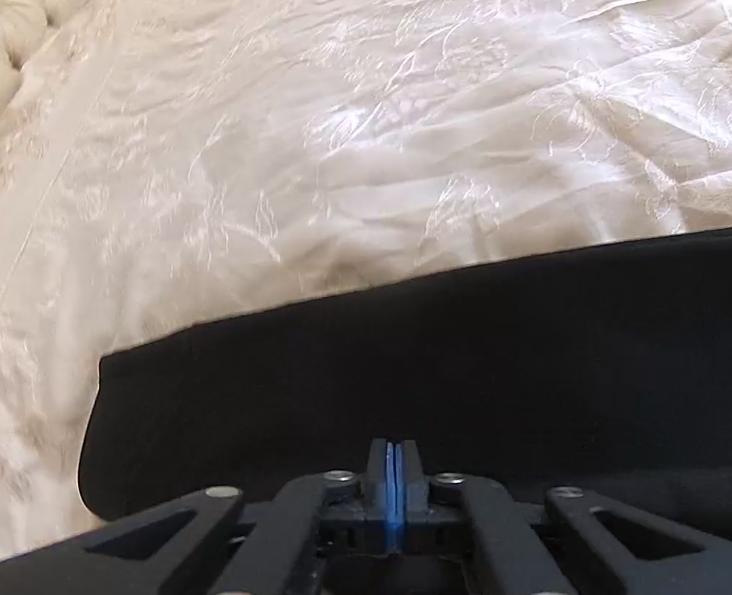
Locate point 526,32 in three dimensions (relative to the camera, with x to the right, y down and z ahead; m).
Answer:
(0.112, -0.191, 0.340)

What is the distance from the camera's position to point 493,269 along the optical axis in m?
0.265

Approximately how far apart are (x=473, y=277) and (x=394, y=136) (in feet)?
0.451

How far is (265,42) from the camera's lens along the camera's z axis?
545 mm

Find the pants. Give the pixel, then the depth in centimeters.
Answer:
(524, 368), 23.7 centimeters

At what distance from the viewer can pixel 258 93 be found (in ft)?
1.607

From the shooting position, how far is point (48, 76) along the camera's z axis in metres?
0.771

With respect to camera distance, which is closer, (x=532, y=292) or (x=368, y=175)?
(x=532, y=292)

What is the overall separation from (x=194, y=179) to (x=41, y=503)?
337mm

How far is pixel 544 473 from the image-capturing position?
0.211 meters

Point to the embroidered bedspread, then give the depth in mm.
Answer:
(452, 62), 364 mm

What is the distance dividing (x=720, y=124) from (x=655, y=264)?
0.101 metres

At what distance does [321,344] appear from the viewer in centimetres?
29.9

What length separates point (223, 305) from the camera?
0.371 meters

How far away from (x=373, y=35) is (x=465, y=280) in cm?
28.4

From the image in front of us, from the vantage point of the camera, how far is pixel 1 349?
50.4 centimetres

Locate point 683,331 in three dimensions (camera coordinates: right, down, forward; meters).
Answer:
(0.138, 0.014, 0.205)

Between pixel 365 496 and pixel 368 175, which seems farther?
pixel 368 175
